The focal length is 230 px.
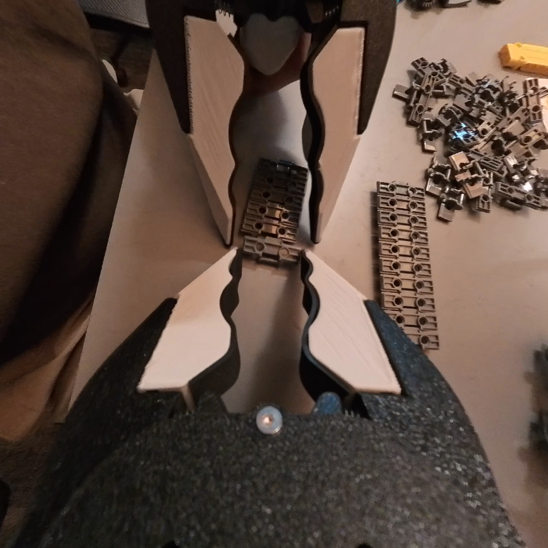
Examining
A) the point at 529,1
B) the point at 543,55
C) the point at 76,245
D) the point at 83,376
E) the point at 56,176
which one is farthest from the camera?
the point at 529,1

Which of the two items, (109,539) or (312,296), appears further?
(312,296)

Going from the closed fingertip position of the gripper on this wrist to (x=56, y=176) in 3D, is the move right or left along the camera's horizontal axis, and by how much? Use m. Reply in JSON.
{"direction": "left", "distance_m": 0.141}

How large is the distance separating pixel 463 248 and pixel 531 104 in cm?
15.0

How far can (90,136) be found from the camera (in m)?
0.167

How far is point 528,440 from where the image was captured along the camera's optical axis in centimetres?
14.8

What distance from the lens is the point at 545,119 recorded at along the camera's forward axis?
0.715 feet

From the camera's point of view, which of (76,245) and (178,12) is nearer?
(178,12)

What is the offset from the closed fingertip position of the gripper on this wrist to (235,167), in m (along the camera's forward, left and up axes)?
(-0.031, 0.020, 0.042)

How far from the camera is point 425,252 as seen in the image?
0.165 metres

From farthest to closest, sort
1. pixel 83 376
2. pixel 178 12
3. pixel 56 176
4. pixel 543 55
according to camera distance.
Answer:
pixel 543 55 > pixel 56 176 > pixel 83 376 > pixel 178 12

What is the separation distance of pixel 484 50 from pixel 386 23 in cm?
23.7

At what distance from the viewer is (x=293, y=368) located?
0.143 metres

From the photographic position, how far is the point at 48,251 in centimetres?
16.6

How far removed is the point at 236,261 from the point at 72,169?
13.8 cm

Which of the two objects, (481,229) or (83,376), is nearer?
(83,376)

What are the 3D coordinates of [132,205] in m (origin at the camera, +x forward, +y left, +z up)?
(0.155, 0.095, 0.046)

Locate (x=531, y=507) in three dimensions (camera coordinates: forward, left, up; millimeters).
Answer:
(139, -156, -142)

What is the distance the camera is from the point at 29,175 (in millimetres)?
138

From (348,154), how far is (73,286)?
0.236 m

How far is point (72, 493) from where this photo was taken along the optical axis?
4.5 centimetres

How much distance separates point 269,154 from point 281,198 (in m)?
0.041

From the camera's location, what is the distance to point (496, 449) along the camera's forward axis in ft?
0.475

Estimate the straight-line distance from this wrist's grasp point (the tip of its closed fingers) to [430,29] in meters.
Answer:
0.289

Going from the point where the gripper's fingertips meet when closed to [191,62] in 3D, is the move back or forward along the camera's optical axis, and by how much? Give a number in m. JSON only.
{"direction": "back", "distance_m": 0.056}

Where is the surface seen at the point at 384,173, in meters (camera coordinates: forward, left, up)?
(0.184, -0.089, 0.080)

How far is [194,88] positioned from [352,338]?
12.3 cm
